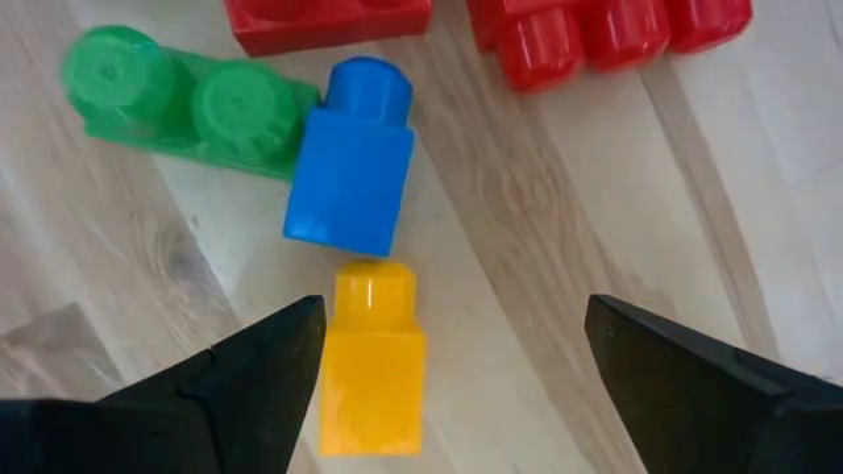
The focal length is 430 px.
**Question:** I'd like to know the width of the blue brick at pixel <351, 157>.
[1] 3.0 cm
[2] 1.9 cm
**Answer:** [1] 3.0 cm

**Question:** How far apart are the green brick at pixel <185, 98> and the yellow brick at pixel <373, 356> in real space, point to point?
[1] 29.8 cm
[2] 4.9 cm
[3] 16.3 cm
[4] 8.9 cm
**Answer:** [4] 8.9 cm

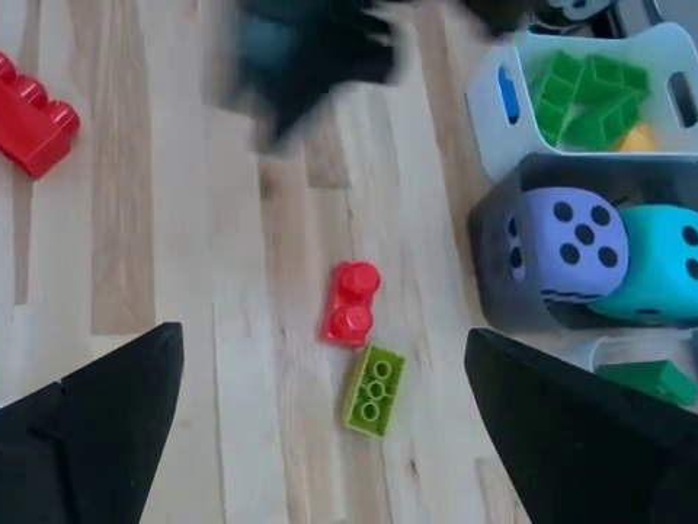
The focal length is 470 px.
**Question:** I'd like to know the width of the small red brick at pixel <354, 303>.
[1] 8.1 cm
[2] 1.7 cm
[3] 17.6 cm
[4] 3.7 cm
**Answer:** [4] 3.7 cm

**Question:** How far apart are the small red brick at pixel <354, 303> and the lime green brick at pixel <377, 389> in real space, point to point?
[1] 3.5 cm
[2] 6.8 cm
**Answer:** [2] 6.8 cm

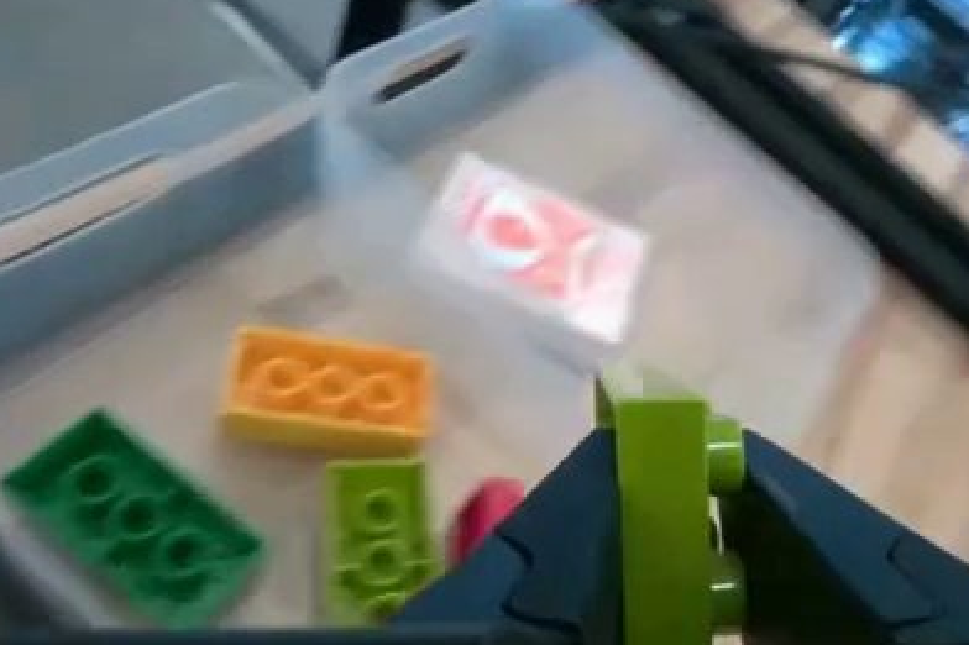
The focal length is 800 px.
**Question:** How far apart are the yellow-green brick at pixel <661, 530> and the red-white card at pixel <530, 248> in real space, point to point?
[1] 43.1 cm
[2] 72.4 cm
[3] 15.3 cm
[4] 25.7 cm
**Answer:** [4] 25.7 cm

